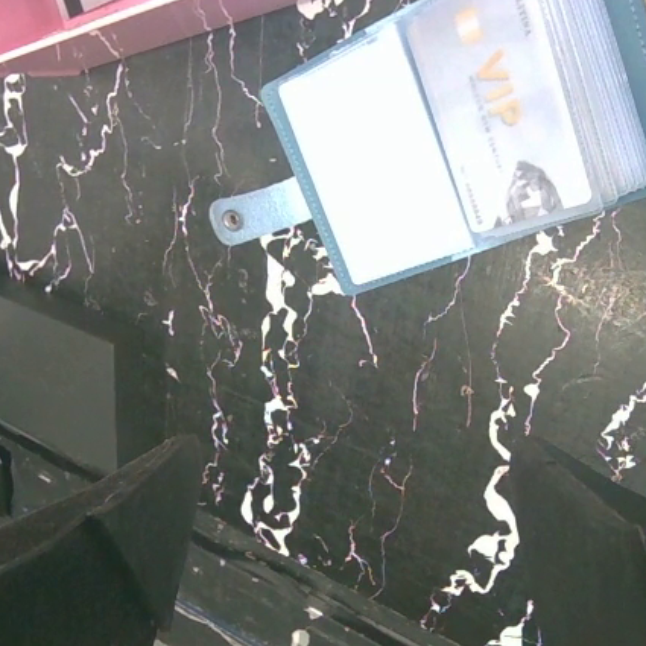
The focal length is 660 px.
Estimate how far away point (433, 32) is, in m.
0.252
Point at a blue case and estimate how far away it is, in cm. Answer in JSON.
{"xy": [251, 213], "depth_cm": 30.9}
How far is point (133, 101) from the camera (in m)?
0.346
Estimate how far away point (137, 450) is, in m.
0.434
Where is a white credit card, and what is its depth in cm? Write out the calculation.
Position in the image: (481, 44)
Edge pixels: (435, 121), (561, 86)
Apparent size = √((561 − 435)² + (121 − 86)²) = 131 px
Physical size ≈ 5.2 cm
Depth = focal length × physical size ÷ apparent size = 660 × 5.2 ÷ 131 = 26.2 cm
